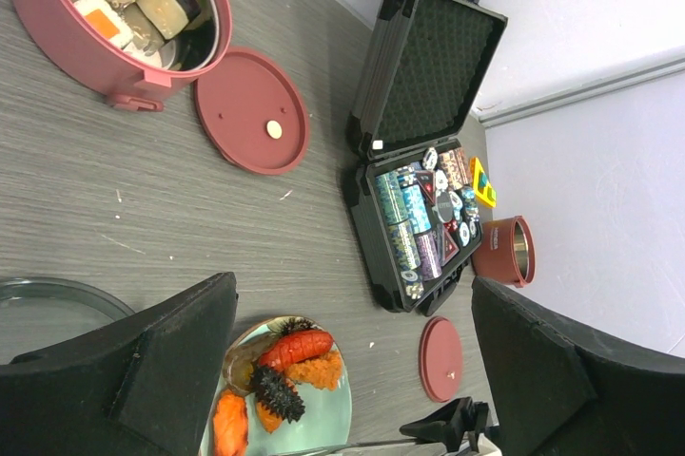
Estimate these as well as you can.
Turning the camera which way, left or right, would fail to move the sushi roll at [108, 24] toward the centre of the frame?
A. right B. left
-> A. right
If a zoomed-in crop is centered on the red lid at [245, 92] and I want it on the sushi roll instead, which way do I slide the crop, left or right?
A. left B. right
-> A. left
